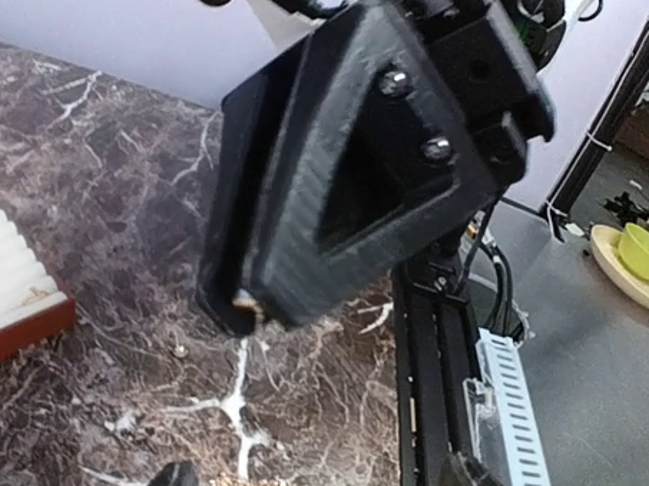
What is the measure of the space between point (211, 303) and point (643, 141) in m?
5.67

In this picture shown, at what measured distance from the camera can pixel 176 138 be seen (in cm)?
51.7

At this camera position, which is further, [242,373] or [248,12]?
[248,12]

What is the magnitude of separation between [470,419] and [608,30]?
0.56 meters

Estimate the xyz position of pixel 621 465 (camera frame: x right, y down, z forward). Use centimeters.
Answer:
(25.9, 19.6, 34.7)

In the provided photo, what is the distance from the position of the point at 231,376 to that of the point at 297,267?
0.749 feet

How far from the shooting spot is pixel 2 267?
0.868 ft

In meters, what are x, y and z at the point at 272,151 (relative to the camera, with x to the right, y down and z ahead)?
(-0.012, -0.022, 0.115)

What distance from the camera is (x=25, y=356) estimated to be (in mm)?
250

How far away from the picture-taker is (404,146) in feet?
0.42

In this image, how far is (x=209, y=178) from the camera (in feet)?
1.57

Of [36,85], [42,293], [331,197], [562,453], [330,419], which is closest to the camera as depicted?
[331,197]

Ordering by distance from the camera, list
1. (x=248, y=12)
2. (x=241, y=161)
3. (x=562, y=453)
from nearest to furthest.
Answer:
(x=241, y=161)
(x=562, y=453)
(x=248, y=12)

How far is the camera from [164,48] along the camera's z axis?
64.3 cm

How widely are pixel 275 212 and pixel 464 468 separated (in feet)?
0.20

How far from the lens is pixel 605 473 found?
0.33 metres

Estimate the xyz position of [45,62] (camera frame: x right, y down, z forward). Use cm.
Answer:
(-37.5, -24.0, 55.5)

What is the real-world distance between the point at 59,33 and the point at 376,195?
719mm

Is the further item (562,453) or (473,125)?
(562,453)

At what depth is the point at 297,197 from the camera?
0.10m

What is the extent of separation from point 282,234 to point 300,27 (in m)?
0.09

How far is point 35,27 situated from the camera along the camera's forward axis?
630mm

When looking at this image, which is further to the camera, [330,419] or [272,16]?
[330,419]
